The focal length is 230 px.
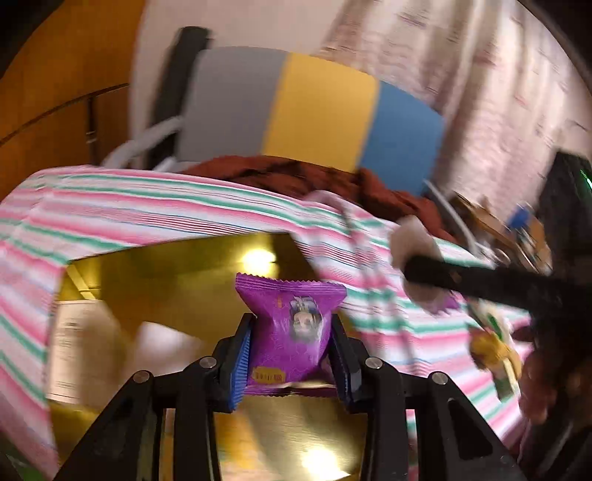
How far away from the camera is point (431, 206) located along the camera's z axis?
51.1 cm

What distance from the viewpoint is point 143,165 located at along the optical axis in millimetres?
986

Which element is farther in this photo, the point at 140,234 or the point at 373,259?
the point at 373,259

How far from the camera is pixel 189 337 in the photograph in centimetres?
18.9

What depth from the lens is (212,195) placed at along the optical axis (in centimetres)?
36.9

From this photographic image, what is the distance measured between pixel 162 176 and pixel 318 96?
0.67 m

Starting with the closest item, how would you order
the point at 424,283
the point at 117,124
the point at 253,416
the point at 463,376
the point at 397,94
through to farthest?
the point at 424,283, the point at 253,416, the point at 463,376, the point at 397,94, the point at 117,124

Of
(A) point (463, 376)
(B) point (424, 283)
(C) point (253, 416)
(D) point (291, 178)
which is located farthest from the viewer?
(D) point (291, 178)

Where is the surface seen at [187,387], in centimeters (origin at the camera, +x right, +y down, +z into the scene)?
(-3.5, 4.3, 6.2)

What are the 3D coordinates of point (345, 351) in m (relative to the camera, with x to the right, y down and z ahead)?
(0.022, 0.037, 0.085)

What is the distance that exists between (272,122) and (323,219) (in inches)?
23.59

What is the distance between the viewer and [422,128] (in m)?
0.77

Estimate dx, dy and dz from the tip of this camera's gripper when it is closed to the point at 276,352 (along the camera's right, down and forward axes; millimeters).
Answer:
(-6, 4, -40)

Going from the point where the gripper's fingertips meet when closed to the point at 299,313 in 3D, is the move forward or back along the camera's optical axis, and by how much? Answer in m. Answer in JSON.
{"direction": "back", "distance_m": 0.032}

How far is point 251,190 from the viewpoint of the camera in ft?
1.34

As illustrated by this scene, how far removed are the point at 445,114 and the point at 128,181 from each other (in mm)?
1275

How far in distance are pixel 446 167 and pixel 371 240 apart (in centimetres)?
86.1

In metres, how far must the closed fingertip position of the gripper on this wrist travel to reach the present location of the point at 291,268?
0.14

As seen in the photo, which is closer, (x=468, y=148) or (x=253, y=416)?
(x=253, y=416)

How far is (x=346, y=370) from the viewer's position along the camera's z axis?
7.5cm

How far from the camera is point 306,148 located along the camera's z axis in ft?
2.70

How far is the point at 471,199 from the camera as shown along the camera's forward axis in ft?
2.90

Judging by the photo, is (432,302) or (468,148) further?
(468,148)

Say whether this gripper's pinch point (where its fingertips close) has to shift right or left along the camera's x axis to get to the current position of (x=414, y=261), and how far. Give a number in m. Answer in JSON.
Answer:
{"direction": "right", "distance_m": 0.081}

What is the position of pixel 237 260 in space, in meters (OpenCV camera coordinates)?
(-0.062, 0.001, 0.261)

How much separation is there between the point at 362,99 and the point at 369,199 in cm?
45.6

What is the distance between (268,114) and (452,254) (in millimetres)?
781
